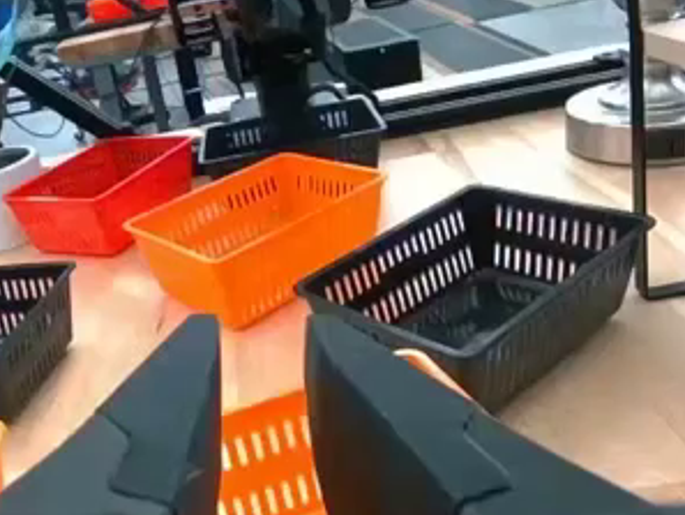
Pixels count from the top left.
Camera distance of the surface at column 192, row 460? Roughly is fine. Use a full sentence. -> The distance from the camera to the surface at column 192, row 460 comes out to 3 in.
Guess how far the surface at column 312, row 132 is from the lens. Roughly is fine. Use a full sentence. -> The camera is separated from the surface at column 312, row 132 by 25 in.
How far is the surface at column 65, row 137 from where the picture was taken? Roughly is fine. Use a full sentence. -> The camera sees the surface at column 65, row 137 at a depth of 30 in.
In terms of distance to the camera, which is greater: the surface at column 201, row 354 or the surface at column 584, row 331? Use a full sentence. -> Ranking the surface at column 201, row 354 and the surface at column 584, row 331 by depth, the farther comes out as the surface at column 584, row 331.
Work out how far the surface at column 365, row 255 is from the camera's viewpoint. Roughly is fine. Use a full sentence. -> The surface at column 365, row 255 is at a depth of 17 in.
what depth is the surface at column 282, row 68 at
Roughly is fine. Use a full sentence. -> Measured from the camera, the surface at column 282, row 68 is 24 in away.
